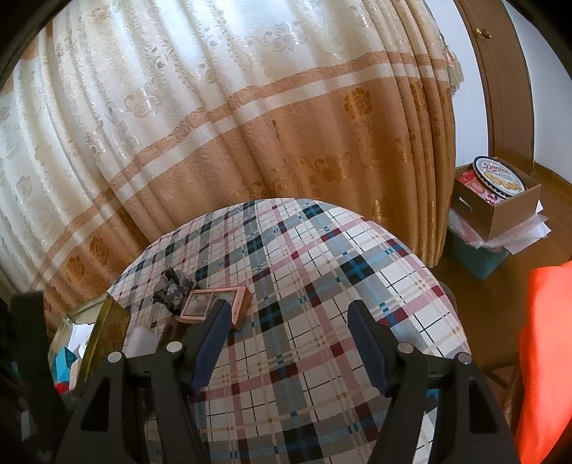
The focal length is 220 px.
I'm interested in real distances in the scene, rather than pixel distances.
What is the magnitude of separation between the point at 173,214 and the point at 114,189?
0.562ft

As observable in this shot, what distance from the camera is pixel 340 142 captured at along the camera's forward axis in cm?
47.8

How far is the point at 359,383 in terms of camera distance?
107 mm

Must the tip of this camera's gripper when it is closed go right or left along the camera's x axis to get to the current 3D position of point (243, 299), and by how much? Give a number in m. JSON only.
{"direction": "left", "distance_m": 0.042}

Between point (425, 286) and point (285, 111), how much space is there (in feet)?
1.508

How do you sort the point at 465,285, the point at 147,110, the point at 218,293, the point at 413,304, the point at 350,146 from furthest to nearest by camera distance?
the point at 465,285 → the point at 350,146 → the point at 147,110 → the point at 218,293 → the point at 413,304

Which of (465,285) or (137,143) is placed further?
(465,285)

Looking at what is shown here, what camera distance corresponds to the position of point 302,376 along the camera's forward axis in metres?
0.127

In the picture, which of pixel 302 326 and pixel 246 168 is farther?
pixel 246 168

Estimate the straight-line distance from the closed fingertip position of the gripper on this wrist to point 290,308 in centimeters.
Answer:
4.9

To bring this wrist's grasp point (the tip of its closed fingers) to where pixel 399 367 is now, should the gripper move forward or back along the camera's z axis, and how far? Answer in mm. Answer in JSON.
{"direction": "back", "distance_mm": 64}

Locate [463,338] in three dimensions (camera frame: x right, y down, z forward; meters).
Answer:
(0.109, 0.058, 0.095)

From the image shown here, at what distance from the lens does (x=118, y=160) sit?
13.47 inches

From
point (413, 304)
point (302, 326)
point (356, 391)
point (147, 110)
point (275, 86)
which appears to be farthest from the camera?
point (275, 86)

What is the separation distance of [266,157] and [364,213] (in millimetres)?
351

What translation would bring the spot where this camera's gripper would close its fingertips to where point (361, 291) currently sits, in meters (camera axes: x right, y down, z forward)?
(0.054, -0.002, 0.028)

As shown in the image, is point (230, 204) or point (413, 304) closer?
point (413, 304)

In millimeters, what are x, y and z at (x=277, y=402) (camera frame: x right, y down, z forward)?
(-7, 104, 118)

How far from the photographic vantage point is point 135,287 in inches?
12.40

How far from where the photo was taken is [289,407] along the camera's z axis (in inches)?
4.44

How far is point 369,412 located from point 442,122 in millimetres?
629

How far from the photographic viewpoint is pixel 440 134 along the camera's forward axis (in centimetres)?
41.9

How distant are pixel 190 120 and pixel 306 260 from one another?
31.9cm

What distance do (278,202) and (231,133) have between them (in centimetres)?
21.0

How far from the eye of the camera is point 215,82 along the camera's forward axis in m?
0.328

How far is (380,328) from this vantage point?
0.276ft

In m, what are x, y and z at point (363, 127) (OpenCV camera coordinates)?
(0.199, -0.312, 0.496)
